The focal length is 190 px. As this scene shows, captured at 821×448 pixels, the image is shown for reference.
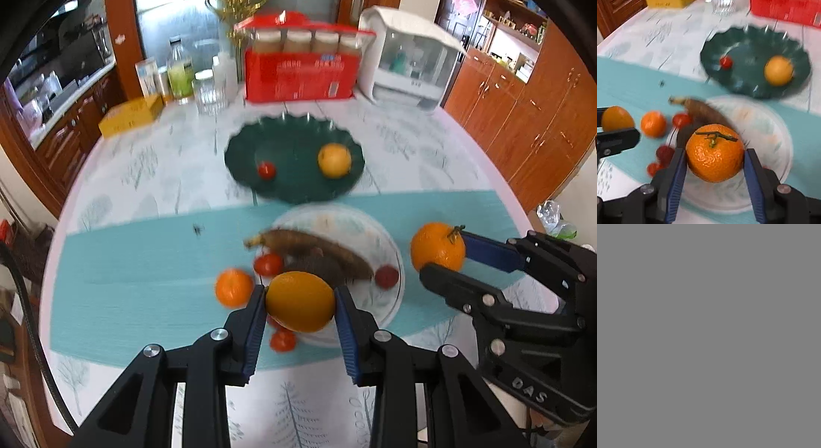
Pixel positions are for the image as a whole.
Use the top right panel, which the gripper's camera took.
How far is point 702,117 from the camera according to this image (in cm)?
28.9

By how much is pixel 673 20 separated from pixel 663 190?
1.952 feet

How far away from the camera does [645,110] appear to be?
1.155ft

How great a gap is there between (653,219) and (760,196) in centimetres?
4.8

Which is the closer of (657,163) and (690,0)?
(657,163)

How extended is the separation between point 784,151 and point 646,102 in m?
0.272

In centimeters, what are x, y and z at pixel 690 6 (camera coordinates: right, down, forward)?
(-7.0, -39.6, 61.7)

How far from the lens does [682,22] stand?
0.542 meters

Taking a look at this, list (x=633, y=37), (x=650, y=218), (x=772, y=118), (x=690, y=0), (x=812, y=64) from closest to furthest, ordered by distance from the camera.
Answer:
(x=650, y=218), (x=772, y=118), (x=812, y=64), (x=633, y=37), (x=690, y=0)

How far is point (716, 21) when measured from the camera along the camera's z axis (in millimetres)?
522

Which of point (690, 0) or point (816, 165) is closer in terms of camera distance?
point (816, 165)

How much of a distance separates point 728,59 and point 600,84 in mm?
325

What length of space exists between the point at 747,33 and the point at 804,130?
0.937ft

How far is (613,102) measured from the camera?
0.378 m

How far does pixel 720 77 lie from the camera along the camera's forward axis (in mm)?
358

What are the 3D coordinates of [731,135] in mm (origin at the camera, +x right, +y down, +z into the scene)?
(14, 15, 115)

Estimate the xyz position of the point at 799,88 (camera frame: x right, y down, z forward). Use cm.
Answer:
(18.3, -4.8, 34.3)

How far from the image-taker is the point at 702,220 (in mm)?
229

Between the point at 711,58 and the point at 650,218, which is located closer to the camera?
the point at 650,218

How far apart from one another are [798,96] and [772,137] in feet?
0.352

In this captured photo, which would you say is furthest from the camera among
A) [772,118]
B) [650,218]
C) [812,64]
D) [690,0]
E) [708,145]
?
[690,0]

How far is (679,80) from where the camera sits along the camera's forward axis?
1.275 ft

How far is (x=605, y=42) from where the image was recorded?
548mm
